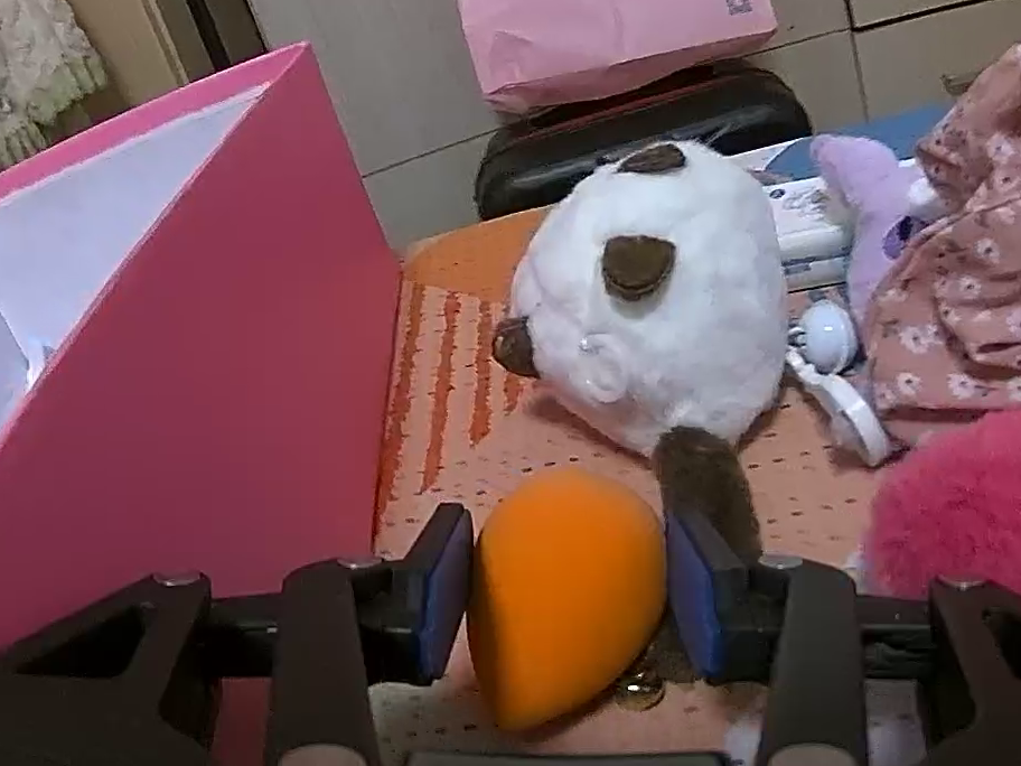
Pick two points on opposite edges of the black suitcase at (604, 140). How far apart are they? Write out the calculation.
Real span ≈ 33.5 cm
Edges: (477, 174), (791, 91)
Span in the image = √((791 − 477)² + (174 − 91)²) = 325 px
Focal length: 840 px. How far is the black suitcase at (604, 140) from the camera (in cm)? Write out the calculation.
Distance = focal length × real span / span in the image = 840 × 33.5 / 325 = 86.6 cm
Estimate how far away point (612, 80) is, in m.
0.83
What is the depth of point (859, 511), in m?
0.18
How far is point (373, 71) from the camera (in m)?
0.94
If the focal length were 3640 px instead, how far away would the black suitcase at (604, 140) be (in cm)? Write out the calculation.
Distance = focal length × real span / span in the image = 3640 × 33.5 / 325 = 375.2 cm
